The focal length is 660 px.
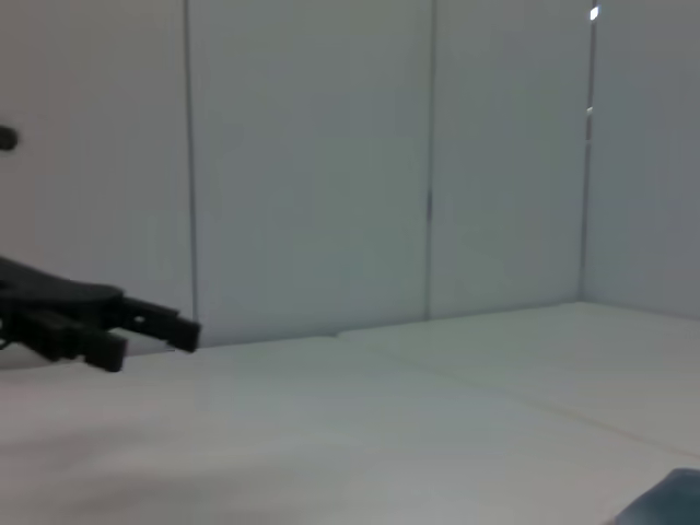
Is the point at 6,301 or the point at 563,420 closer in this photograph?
the point at 6,301

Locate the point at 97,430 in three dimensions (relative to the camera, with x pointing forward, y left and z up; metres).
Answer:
(0.543, 0.211, -0.135)

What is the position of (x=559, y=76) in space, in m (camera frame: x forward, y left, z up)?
(1.133, -0.343, 0.319)

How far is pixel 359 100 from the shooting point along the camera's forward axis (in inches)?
35.73

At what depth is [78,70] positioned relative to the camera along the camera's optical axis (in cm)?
71.1

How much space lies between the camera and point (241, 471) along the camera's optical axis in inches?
18.21

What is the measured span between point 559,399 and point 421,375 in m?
0.150

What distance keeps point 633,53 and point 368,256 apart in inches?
23.63

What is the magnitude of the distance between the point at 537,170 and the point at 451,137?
0.212 meters

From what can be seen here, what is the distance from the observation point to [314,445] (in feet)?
1.693

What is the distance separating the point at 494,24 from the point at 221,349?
64.2 centimetres

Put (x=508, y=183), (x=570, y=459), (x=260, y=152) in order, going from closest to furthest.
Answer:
(x=570, y=459)
(x=260, y=152)
(x=508, y=183)

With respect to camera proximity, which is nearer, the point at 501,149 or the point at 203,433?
the point at 203,433

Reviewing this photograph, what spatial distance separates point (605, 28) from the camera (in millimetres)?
1162

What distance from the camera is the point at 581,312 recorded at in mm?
1181

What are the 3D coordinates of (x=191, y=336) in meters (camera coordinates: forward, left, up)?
(0.449, 0.112, -0.049)

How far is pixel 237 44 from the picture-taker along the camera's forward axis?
0.801 metres

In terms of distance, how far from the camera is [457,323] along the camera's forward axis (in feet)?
3.471

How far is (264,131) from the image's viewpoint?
838 mm

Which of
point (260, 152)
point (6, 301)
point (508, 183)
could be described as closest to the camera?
point (6, 301)

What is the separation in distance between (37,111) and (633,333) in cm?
86.3

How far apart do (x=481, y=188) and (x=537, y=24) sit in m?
0.283

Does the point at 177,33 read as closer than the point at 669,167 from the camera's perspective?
Yes
